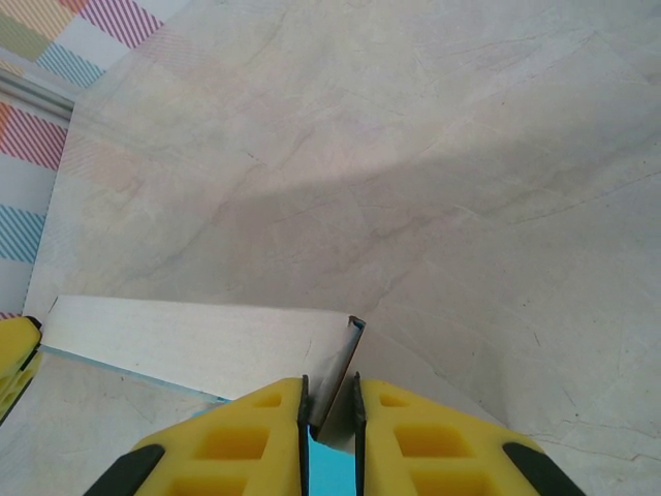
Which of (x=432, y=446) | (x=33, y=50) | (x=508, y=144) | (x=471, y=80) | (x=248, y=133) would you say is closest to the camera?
(x=432, y=446)

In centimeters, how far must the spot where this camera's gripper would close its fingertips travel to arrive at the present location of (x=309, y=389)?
0.6

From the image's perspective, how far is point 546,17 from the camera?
21.3 centimetres

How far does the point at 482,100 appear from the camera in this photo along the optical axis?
225mm

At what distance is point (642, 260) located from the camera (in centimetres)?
16.4

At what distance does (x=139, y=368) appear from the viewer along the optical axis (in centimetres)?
13.6

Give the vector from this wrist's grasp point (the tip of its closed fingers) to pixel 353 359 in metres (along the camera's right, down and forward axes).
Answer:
(0.005, -0.009, 0.003)

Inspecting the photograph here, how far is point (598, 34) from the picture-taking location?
7.66 inches

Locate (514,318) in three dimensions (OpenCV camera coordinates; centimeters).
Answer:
(8.8, 3.2, 18.9)

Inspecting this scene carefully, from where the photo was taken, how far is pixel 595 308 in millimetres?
170

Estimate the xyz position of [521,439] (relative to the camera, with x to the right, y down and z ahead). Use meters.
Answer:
(0.031, 0.030, 0.063)

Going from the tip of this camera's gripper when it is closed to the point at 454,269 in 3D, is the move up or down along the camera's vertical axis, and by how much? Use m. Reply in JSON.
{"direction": "up", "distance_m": 0.025}

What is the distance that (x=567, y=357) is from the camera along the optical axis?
172 mm

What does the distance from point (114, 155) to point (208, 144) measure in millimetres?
226

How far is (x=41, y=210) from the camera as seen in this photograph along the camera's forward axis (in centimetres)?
71.3

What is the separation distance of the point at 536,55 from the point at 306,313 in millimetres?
197

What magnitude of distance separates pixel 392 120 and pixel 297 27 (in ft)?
0.51

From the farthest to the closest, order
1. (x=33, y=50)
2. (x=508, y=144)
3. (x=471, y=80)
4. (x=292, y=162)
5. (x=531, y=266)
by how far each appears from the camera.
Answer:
(x=33, y=50) → (x=292, y=162) → (x=471, y=80) → (x=508, y=144) → (x=531, y=266)

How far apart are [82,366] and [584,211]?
502 millimetres

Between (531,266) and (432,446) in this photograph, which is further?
(531,266)

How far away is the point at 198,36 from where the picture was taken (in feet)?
1.53

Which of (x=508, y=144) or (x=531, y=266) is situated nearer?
(x=531, y=266)

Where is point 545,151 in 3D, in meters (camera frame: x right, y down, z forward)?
(0.108, -0.048, 0.197)

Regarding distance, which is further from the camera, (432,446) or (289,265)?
(289,265)

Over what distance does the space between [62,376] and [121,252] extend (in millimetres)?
172

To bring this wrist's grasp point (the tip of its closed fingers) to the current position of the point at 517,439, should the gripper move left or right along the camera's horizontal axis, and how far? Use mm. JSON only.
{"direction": "right", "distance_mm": 29}

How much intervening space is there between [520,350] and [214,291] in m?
0.24
